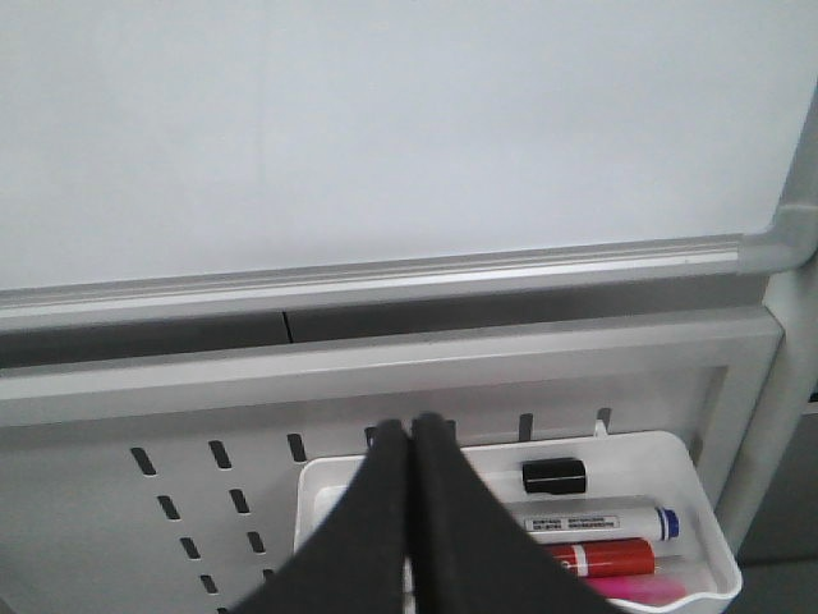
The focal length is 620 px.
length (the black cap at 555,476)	0.033 m
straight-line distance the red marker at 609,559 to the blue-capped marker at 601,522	0.018 m
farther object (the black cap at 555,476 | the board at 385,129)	The black cap
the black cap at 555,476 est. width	0.019 m
